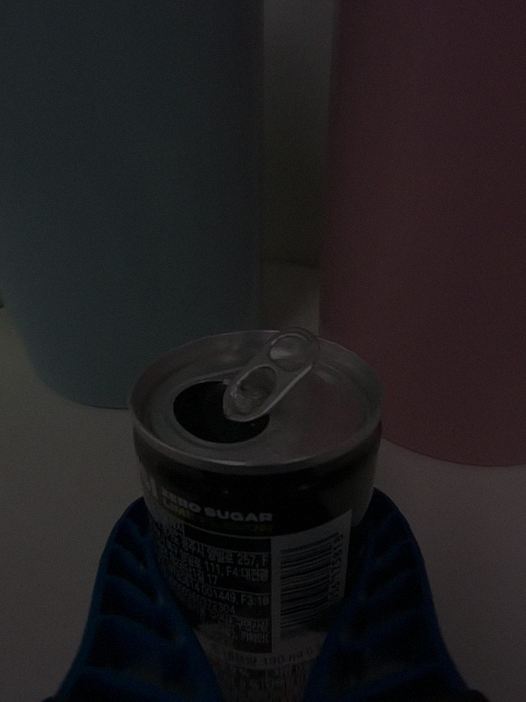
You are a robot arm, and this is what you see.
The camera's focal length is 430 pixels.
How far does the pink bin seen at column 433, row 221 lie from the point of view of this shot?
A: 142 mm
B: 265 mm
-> A
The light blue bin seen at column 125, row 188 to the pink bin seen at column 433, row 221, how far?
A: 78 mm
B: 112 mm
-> B
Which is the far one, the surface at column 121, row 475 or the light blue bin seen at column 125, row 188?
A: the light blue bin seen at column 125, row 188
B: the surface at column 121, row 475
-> B
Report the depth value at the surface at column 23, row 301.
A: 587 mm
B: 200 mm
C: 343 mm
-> B
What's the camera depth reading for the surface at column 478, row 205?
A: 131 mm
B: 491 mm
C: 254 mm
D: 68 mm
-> A
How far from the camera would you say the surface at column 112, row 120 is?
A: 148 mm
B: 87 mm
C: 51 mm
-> A
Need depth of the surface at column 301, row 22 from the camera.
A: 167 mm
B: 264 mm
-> B
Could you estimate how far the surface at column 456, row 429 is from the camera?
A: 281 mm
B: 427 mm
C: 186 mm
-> C
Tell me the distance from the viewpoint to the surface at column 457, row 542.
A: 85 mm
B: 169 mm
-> B
